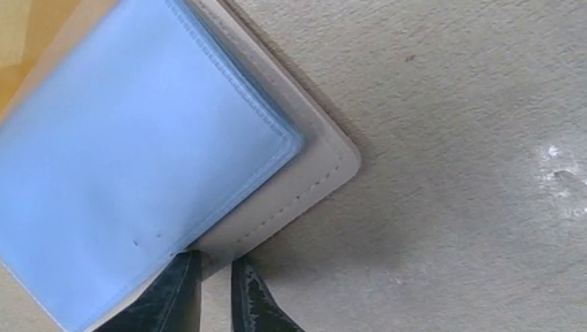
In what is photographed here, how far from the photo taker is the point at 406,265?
139 mm

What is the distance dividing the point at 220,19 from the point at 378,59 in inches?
1.33

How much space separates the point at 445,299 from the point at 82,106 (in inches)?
3.83

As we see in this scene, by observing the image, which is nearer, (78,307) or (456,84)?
(456,84)

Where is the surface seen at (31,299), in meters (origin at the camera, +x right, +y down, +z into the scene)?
(-0.083, 0.042, 0.175)

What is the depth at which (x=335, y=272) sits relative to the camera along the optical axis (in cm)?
14.4

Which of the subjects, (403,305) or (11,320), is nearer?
(403,305)

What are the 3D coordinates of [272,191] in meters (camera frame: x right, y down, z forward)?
(-0.005, 0.006, 0.137)

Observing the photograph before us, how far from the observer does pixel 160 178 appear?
5.32 inches

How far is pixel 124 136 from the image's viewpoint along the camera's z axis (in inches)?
5.23

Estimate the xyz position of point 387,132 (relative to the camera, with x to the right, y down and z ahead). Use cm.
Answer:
(2.0, -0.7, 12.5)

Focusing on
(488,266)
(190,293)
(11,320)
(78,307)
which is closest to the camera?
(190,293)

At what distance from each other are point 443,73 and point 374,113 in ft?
0.053

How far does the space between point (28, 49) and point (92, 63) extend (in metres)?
0.014

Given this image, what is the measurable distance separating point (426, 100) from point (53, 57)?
0.083 meters

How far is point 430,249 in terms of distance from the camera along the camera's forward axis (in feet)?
0.444

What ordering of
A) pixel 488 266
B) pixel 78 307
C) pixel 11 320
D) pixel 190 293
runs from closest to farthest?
pixel 190 293 → pixel 488 266 → pixel 78 307 → pixel 11 320

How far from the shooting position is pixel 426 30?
0.376ft

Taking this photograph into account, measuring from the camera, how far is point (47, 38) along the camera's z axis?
12.4 centimetres

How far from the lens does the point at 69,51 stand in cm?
12.7

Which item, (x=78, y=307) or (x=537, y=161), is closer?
(x=537, y=161)

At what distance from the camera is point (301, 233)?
0.463 ft
